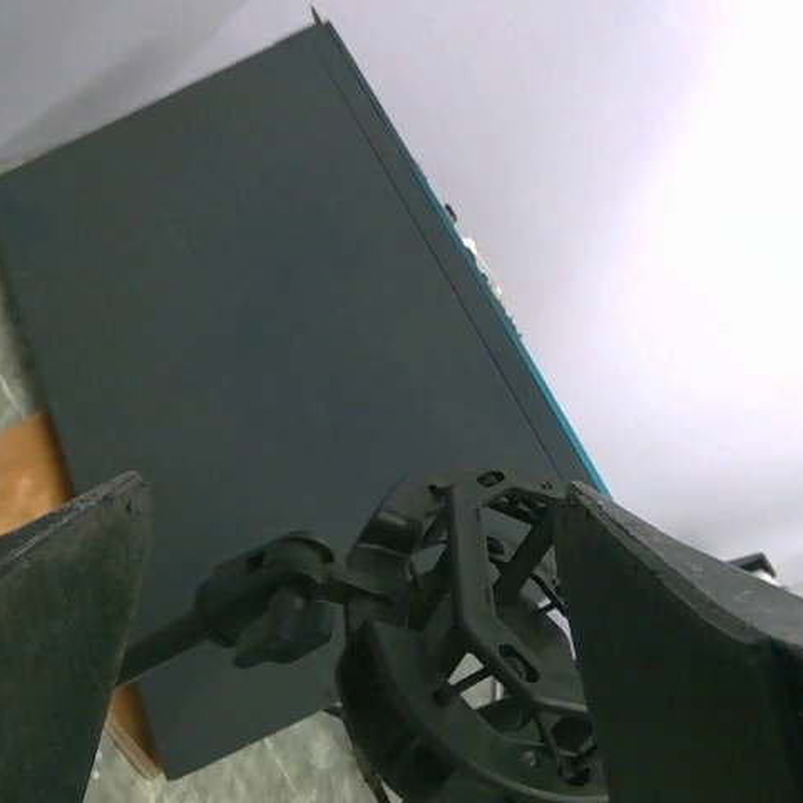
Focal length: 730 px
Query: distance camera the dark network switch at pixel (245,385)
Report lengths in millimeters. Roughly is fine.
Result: 457 millimeters
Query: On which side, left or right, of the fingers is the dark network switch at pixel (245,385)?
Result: left
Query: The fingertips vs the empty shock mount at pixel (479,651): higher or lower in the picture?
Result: higher
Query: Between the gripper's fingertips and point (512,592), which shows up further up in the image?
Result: the gripper's fingertips
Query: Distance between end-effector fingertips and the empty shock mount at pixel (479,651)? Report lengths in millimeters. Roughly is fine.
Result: 51 millimeters
